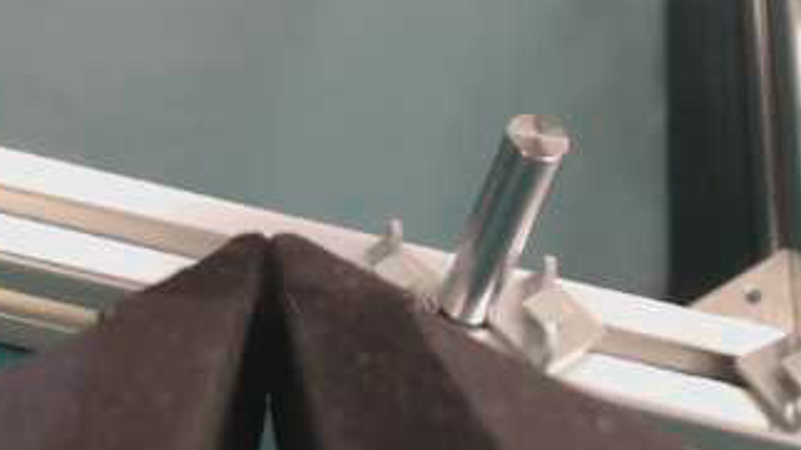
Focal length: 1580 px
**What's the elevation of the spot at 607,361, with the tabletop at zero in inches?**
1.0

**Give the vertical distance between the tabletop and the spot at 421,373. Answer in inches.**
8.3

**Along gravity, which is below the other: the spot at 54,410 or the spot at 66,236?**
spot at 66,236

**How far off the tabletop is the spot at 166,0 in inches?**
0.0

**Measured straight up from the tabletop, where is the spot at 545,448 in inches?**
8.6

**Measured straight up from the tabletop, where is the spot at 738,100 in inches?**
0.0

